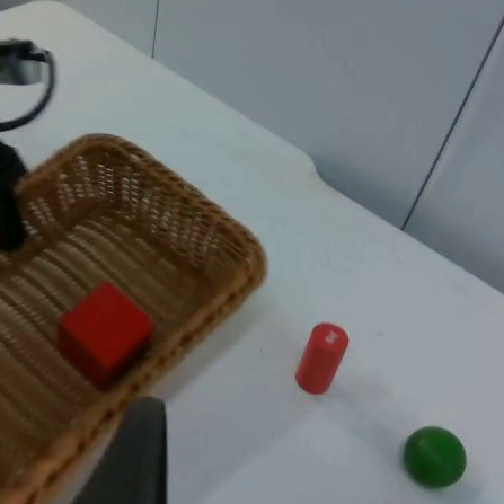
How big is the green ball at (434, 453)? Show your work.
True span ≈ 4.5 cm
Opposite edges: (434, 426), (434, 488)
Span in pixels = 488 − 426 = 62 px
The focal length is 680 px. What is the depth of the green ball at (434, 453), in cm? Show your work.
Depth = focal length × true span ÷ span in pixels = 680 × 4.5 ÷ 62 = 49.4 cm
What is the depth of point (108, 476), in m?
0.088
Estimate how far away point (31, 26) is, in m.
0.975
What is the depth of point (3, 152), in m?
0.507
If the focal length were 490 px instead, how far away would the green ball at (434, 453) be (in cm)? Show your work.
Depth = focal length × true span ÷ span in pixels = 490 × 4.5 ÷ 62 = 35.6 cm
